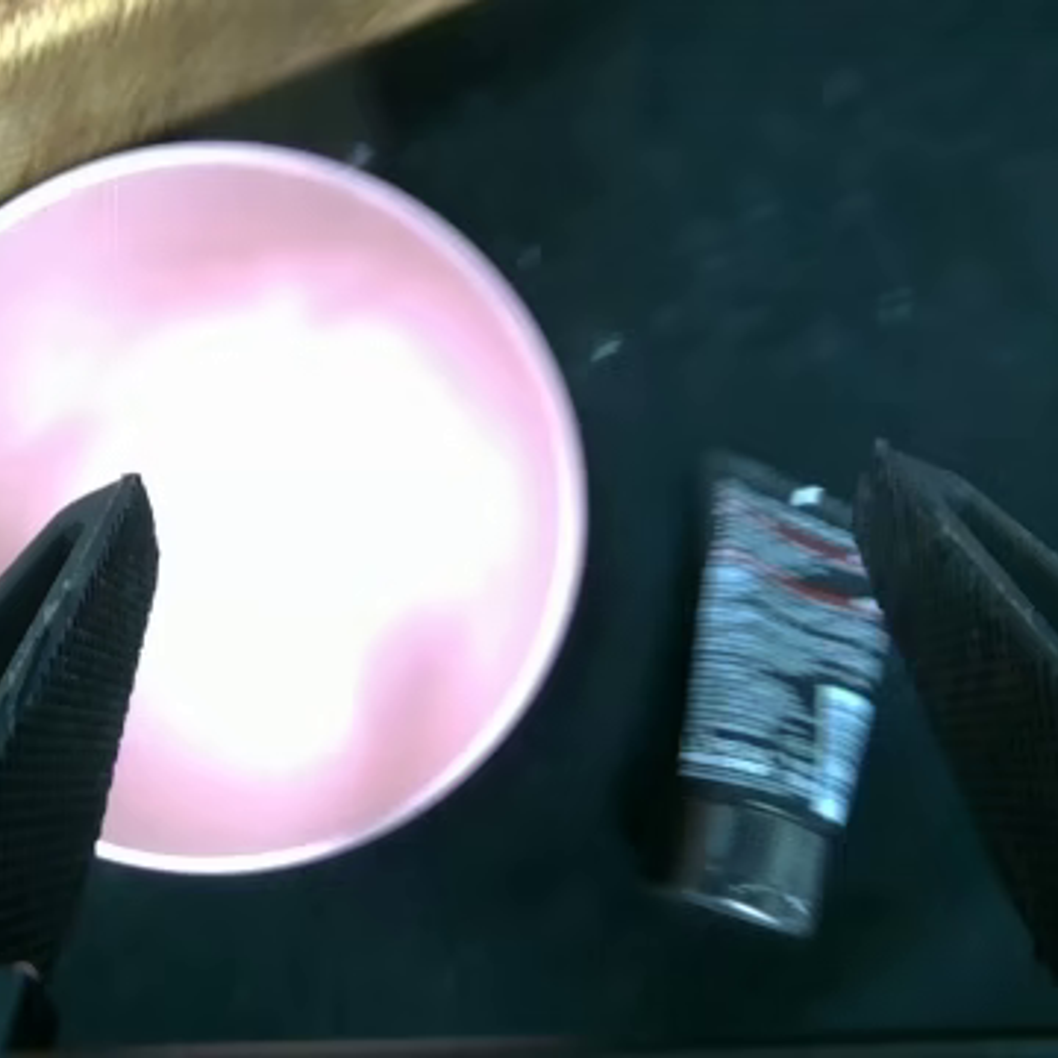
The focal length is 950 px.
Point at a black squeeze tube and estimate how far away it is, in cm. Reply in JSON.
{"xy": [789, 621], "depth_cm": 27.0}
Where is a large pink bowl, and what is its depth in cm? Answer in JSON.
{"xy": [216, 321], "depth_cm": 24.1}
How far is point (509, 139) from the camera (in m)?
0.275
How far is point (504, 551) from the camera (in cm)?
23.0
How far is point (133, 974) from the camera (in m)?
0.248
